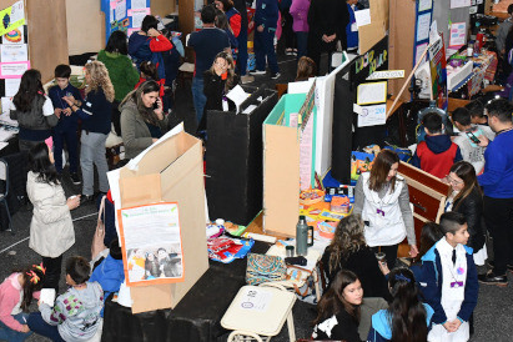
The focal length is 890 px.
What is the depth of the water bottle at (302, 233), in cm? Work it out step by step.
Edges: (302, 215), (302, 256)
True span: about 30.5 cm
Span in pixels = 256 - 215 = 41 px
Depth = focal length * true span / span in pixels = 890 * 30.5 / 41 = 662.1 cm
